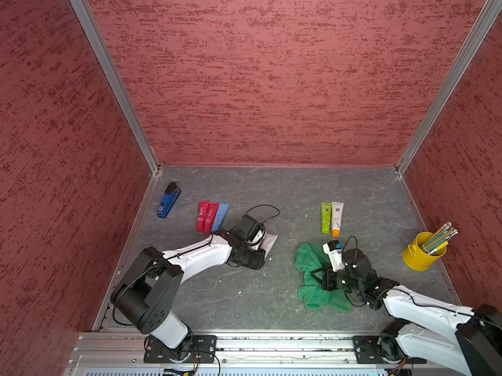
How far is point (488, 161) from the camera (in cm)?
78.4
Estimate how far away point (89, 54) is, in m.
0.817
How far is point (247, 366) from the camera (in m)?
0.734
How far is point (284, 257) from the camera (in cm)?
94.4
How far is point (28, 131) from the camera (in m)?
0.602
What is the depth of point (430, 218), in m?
1.063
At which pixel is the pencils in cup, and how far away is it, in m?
(439, 240), 0.840 m
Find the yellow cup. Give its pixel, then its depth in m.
(414, 257), 0.869 m
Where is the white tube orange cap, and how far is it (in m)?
(337, 207), 1.069 m
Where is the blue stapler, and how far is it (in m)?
(172, 193), 1.125 m
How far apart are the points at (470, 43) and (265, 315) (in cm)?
108.6
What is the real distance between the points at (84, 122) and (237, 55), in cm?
52.6
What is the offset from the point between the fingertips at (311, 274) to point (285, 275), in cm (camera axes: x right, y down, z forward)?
-8.5, 1.5, 3.2
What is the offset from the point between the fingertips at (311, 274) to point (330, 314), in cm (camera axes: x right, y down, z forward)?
5.3, 11.5, -4.6
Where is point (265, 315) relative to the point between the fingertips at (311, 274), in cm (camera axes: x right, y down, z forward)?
-15.7, 11.6, -5.0
